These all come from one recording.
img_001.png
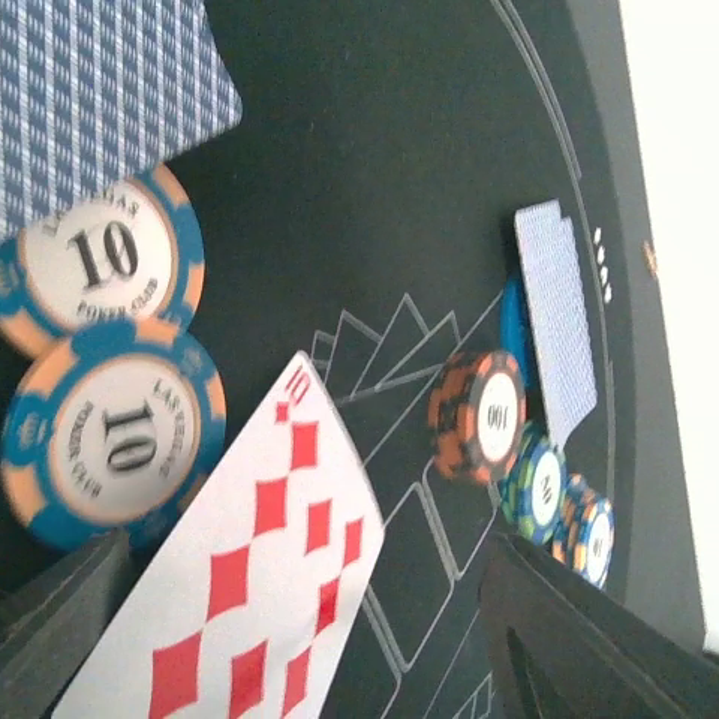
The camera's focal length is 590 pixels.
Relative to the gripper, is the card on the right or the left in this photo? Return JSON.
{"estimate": "left"}

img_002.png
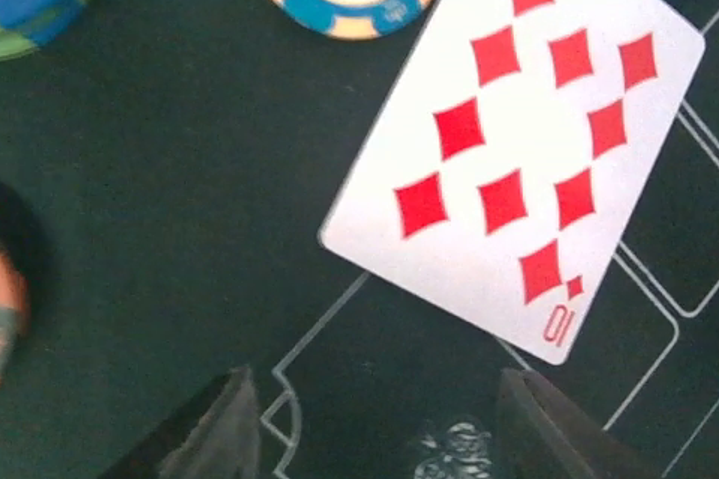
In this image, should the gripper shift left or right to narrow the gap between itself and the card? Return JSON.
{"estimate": "right"}

